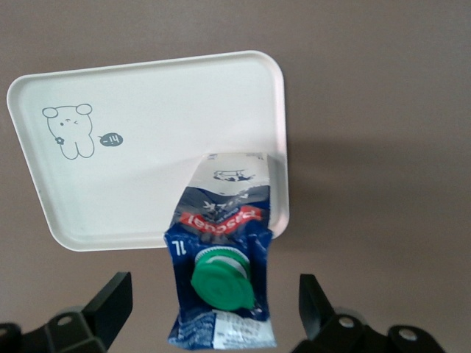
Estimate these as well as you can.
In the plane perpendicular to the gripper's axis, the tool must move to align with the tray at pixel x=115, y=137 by thirteen centimetres to the left and nine centimetres up.
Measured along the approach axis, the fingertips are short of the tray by eighteen centimetres.
